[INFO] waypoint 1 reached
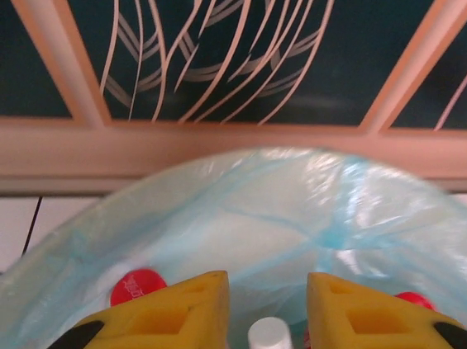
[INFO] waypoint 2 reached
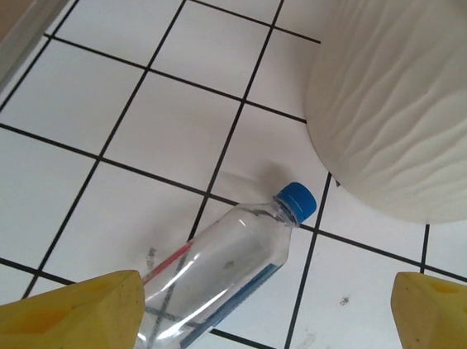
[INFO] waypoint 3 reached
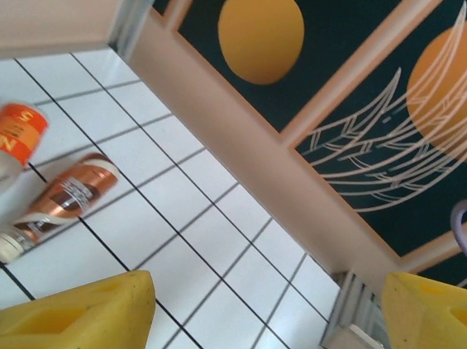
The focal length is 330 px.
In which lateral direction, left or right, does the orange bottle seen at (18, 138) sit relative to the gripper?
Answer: Left
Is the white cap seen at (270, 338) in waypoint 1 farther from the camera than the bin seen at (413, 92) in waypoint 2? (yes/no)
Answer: Yes
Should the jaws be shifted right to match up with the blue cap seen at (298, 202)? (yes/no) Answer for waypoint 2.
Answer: Yes
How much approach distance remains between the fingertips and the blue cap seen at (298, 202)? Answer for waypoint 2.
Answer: 145 millimeters
